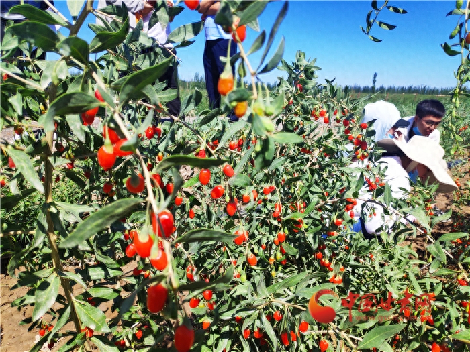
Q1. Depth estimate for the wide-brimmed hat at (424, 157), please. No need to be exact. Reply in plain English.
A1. The camera depth at the wide-brimmed hat at (424, 157) is 2.3 meters.

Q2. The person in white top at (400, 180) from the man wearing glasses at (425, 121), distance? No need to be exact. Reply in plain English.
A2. The distance separating the person in white top at (400, 180) and the man wearing glasses at (425, 121) is roughly 0.5 meters.

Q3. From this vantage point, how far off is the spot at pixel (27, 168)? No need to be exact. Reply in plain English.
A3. Seen from the camera, the spot at pixel (27, 168) lies at a depth of 1.1 meters.

